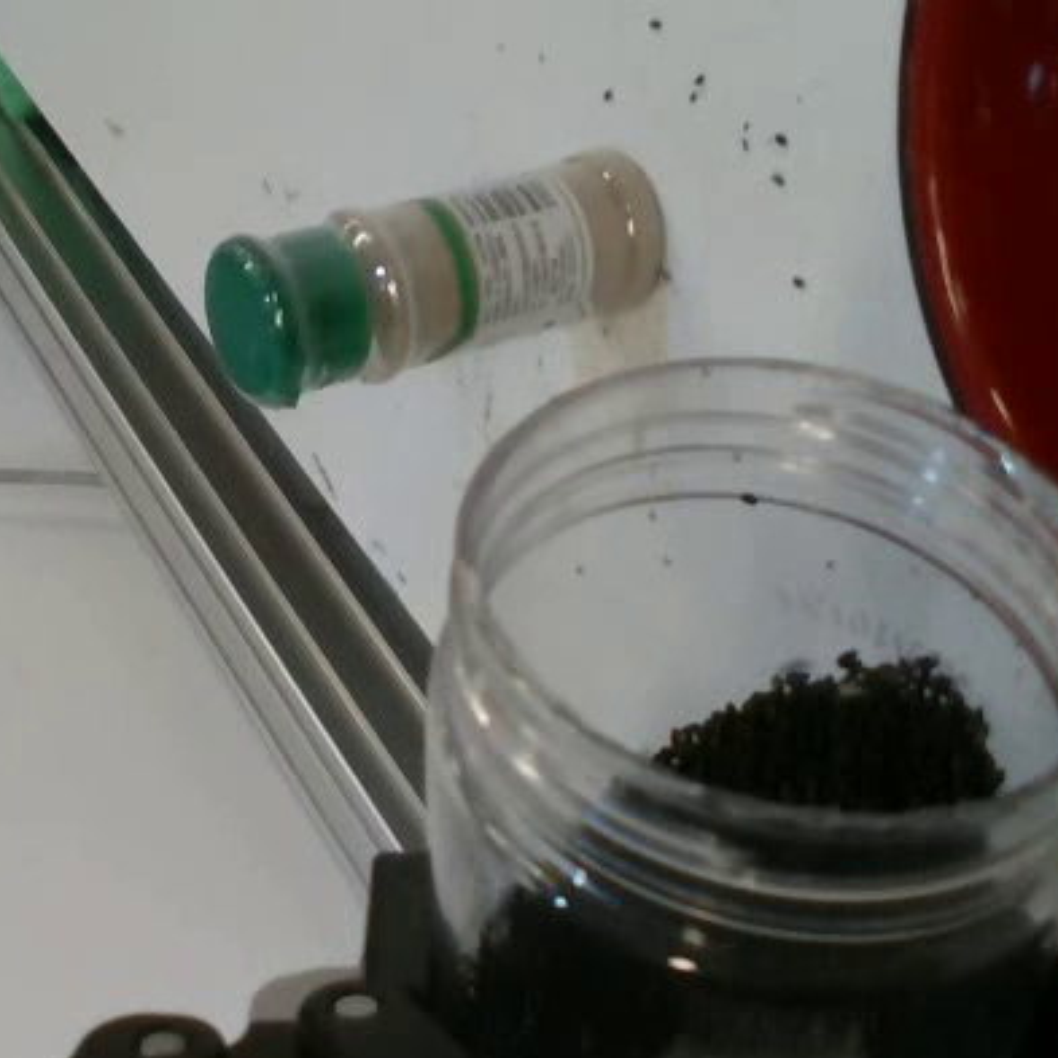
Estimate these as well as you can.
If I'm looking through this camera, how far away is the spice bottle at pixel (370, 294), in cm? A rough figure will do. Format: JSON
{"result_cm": 35}

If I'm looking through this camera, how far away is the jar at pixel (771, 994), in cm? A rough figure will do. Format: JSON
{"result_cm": 14}

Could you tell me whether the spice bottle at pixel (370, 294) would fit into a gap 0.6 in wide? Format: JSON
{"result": false}

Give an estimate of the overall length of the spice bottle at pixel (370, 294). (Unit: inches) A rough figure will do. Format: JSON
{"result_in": 4}

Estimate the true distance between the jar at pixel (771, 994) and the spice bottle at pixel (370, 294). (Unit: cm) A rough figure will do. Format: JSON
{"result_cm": 24}

